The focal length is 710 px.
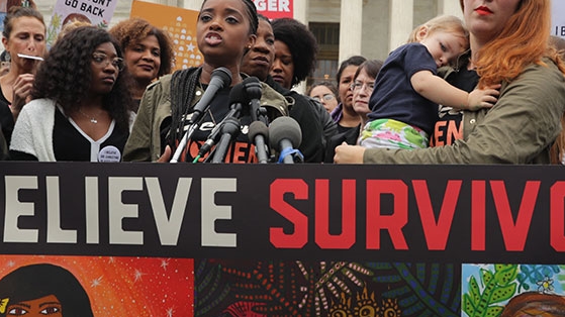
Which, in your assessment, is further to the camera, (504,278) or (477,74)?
(477,74)

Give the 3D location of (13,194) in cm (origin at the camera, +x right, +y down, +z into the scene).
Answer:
(-97, 13, 261)

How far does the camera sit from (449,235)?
2.39m

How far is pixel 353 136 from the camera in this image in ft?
18.3

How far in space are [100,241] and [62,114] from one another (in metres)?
1.76

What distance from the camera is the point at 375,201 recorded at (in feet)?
7.99

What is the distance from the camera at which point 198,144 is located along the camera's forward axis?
3.18 meters

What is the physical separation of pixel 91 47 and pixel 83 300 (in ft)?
6.84

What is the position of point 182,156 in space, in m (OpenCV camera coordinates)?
(-0.41, -0.01, 2.90)

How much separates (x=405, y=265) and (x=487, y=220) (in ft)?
1.04

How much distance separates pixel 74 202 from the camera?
2561 mm

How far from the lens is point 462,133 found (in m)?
2.71

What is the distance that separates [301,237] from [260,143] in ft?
1.23

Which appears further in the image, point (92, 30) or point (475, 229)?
point (92, 30)

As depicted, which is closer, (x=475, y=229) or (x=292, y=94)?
(x=475, y=229)

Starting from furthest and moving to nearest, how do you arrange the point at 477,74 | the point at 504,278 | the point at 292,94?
the point at 292,94 > the point at 477,74 > the point at 504,278

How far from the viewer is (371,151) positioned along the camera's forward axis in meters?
2.55

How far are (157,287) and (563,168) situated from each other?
1458 mm

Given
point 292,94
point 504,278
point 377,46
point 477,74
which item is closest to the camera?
point 504,278

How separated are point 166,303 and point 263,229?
42 centimetres

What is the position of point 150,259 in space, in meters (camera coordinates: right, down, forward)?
(-0.46, 0.36, 2.51)

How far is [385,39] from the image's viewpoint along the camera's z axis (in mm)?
37327

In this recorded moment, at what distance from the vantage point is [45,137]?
3.91m
